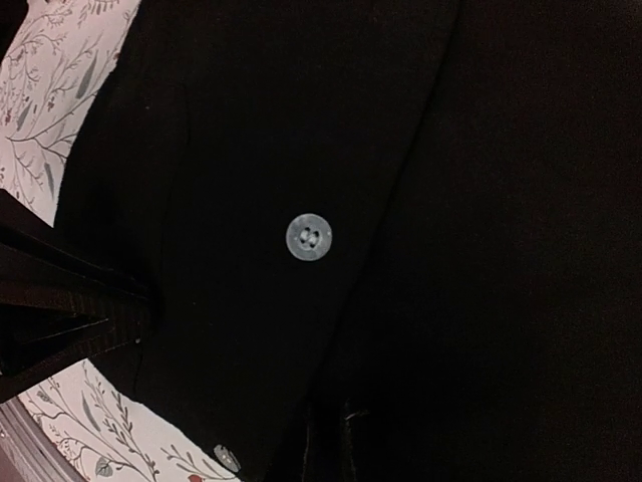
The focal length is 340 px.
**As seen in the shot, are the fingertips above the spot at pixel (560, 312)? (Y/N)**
N

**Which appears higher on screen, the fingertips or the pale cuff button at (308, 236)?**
the pale cuff button at (308, 236)

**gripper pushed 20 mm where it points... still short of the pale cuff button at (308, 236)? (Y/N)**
Y

